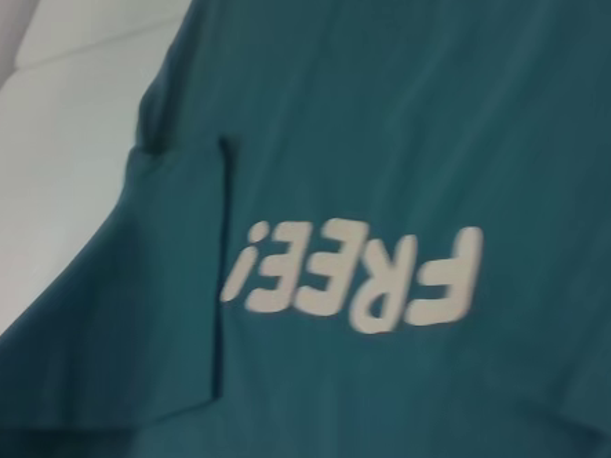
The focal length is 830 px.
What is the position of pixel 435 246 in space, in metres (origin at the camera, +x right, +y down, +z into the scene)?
(0.062, 0.008, 0.402)

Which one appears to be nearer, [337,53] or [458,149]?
[458,149]

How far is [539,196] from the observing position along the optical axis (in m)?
0.37

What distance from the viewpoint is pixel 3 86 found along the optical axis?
945mm

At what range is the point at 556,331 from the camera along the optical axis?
33.7 centimetres

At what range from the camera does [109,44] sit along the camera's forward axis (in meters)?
0.76

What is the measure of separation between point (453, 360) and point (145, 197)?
296 millimetres

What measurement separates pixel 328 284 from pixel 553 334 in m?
0.14

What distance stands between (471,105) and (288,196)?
128 millimetres

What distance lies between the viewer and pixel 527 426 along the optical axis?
33.2 centimetres

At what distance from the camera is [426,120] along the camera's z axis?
1.436ft

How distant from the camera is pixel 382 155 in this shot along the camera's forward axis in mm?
452

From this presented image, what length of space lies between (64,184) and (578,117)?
471mm

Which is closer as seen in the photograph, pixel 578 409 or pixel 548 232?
pixel 578 409

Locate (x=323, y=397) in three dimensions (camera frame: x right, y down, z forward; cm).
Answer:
(0.9, 8.4, 41.7)

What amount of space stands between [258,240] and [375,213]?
89mm

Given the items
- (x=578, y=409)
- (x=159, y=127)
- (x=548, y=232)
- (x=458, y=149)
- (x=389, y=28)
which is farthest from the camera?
(x=159, y=127)

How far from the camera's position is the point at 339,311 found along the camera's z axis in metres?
0.43

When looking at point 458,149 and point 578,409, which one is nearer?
point 578,409

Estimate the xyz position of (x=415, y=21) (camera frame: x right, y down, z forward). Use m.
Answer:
(0.063, -0.119, 0.476)

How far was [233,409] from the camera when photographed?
17.97 inches

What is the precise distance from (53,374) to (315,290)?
207mm

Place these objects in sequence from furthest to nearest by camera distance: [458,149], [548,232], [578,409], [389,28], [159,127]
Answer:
1. [159,127]
2. [389,28]
3. [458,149]
4. [548,232]
5. [578,409]
